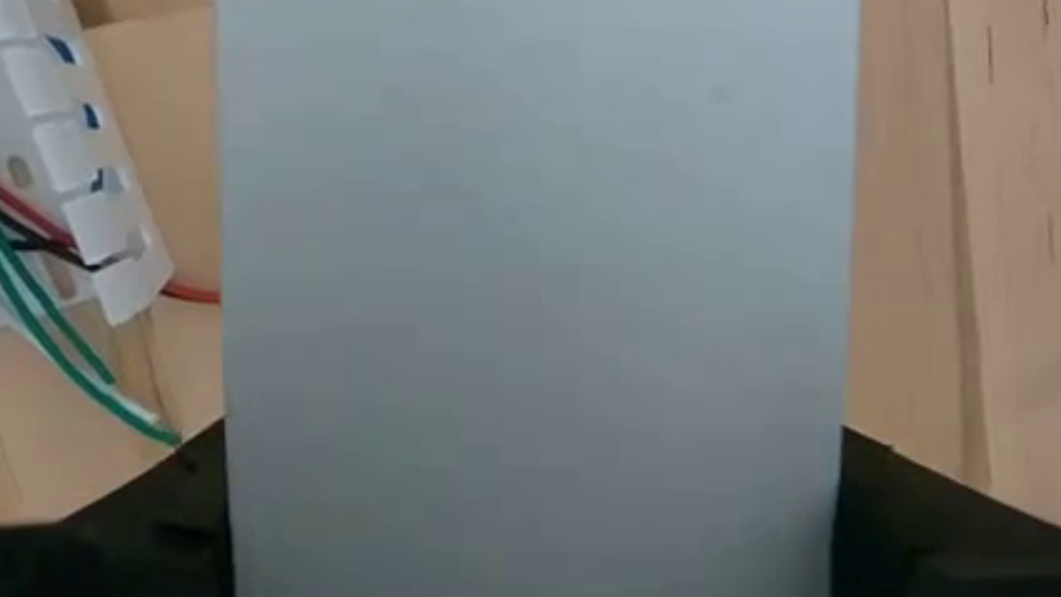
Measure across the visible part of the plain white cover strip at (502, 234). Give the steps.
Real size ~ 4.7 cm
Opposite edges: (225, 234), (845, 234)
Size in the image = 845 - 225 = 620 px
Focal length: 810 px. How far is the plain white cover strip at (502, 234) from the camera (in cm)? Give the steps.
Distance from the camera = focal length * real size / size in the image = 810 * 4.7 / 620 = 6.1 cm
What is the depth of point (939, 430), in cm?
22.5
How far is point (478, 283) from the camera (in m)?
0.06
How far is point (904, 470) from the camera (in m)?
0.07
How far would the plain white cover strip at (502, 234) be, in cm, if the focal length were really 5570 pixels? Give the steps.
Distance from the camera = focal length * real size / size in the image = 5570 * 4.7 / 620 = 42.2 cm
